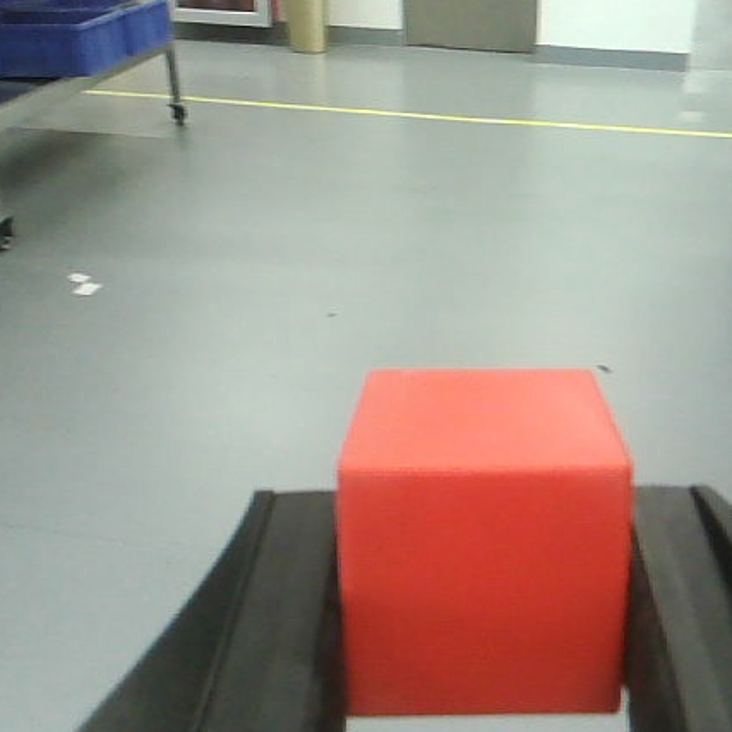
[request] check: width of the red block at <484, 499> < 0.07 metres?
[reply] yes
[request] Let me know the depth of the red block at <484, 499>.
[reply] around 9.8 centimetres
